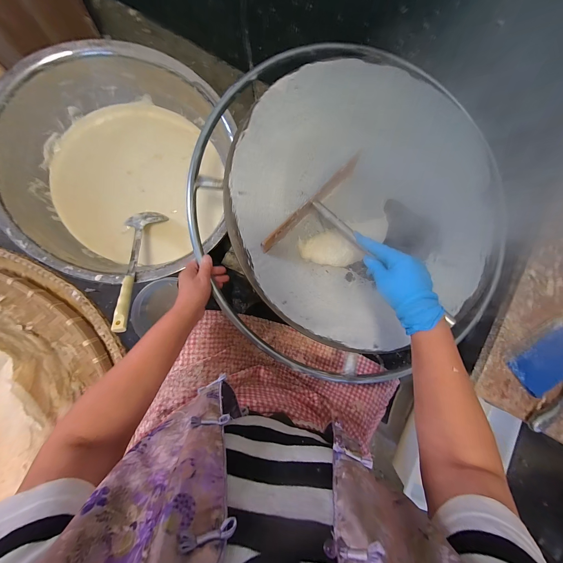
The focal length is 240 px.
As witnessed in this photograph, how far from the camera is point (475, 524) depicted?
0.731ft

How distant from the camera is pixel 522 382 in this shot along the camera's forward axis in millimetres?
537

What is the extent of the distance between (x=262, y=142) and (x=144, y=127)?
46.6 centimetres

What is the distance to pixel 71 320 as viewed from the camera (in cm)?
50.6

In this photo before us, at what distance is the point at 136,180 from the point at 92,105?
0.204 meters

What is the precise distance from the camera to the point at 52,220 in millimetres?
608

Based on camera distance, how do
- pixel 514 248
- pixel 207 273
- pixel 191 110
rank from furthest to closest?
pixel 191 110 → pixel 514 248 → pixel 207 273

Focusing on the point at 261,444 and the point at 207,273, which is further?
the point at 207,273

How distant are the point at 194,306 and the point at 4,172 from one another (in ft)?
1.840

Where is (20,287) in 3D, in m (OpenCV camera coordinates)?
(-0.542, 0.013, 0.502)

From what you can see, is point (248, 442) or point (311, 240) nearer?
point (248, 442)

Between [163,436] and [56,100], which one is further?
[56,100]

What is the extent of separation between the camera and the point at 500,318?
1.800ft

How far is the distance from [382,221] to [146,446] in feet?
1.651

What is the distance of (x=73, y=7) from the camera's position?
2.316 ft

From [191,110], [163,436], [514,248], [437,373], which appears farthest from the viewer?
[191,110]

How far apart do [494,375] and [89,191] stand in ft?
3.577

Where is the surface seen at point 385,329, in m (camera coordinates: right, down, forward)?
(0.200, 0.093, 0.463)

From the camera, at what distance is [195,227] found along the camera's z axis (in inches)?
18.05

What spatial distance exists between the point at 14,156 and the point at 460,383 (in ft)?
3.181

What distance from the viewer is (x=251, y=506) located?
0.206 metres

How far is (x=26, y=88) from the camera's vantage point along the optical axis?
524 mm

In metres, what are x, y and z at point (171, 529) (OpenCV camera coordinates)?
(-0.076, 0.172, 0.167)
